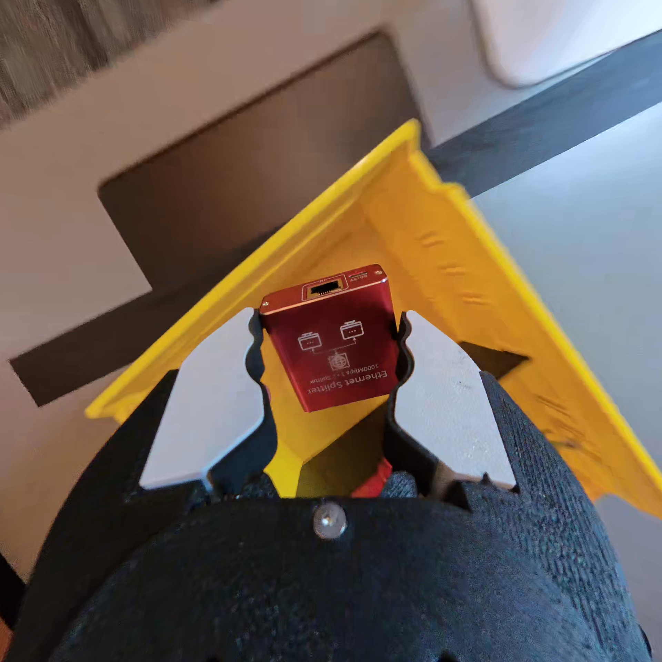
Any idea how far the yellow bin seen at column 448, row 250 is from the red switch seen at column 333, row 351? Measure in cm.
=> around 9.2 centimetres
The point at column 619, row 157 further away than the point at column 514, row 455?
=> yep
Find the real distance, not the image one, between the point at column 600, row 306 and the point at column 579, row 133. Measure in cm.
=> around 14.0 centimetres
